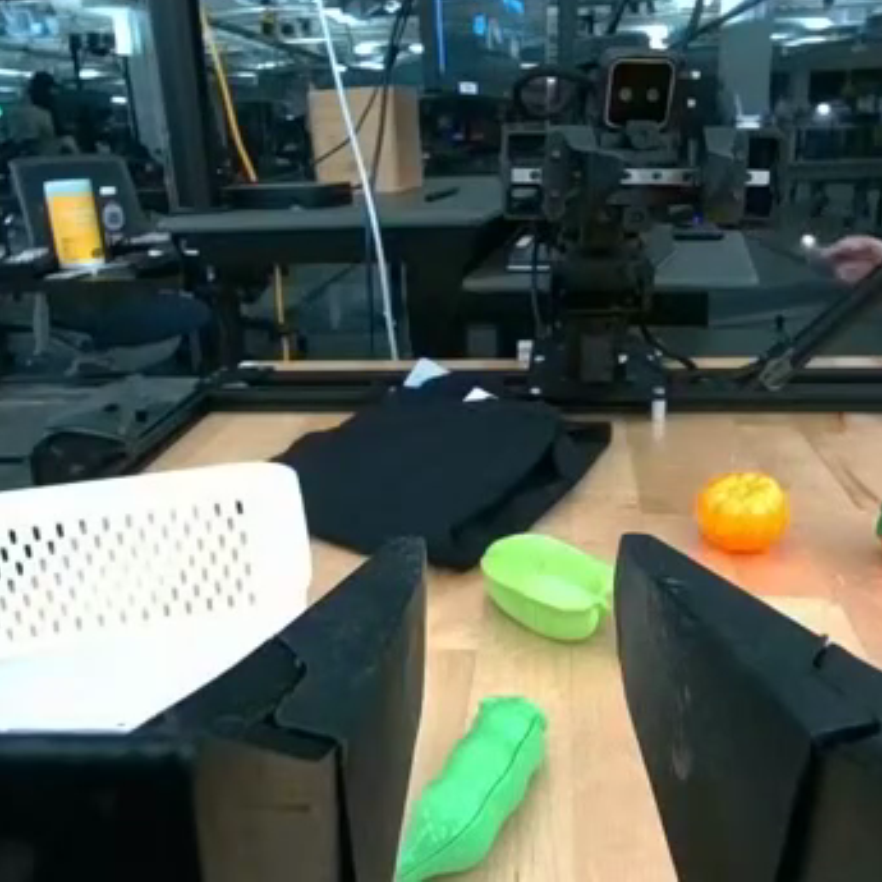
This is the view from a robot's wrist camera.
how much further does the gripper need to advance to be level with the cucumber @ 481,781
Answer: The cucumber @ 481,781 is 13.6cm ahead.
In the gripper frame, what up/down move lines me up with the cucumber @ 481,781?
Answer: It's 16.1cm down.
